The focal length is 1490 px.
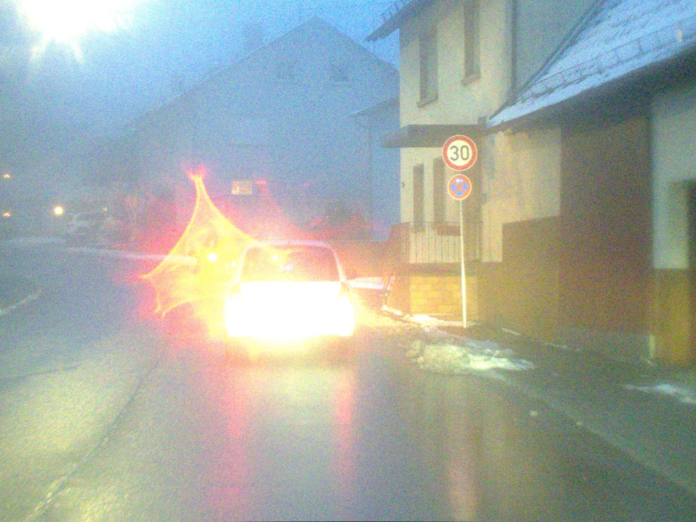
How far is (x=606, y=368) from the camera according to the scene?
1757cm

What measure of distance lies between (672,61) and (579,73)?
5.95 metres

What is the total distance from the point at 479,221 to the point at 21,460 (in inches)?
600

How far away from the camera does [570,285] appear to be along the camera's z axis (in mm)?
21828

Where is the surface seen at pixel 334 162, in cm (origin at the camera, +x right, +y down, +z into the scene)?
(-62, -434, 6636)

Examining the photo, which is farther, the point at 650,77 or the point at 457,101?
the point at 457,101

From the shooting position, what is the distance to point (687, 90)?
17246 millimetres

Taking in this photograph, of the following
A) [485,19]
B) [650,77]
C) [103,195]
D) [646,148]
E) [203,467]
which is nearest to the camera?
[203,467]

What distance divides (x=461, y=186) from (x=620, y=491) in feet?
52.2

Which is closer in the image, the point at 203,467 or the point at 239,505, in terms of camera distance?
the point at 239,505

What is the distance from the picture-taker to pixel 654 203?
1813cm

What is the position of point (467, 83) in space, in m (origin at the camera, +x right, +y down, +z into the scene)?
(2.24, -3.32, 28.02)

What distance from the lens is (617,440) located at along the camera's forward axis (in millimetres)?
11297

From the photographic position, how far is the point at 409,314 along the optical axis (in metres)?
26.6

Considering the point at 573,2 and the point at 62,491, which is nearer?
the point at 62,491

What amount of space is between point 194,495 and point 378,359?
8509mm

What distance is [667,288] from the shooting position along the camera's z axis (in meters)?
17.9

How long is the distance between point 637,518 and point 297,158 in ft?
190

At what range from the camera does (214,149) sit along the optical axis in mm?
64759

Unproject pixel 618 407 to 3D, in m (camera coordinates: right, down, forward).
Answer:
(2.42, 1.30, 13.32)

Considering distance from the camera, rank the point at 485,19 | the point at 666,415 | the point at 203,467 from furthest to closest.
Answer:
the point at 485,19 > the point at 666,415 > the point at 203,467

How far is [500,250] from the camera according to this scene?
82.6 ft

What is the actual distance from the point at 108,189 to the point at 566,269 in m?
53.9
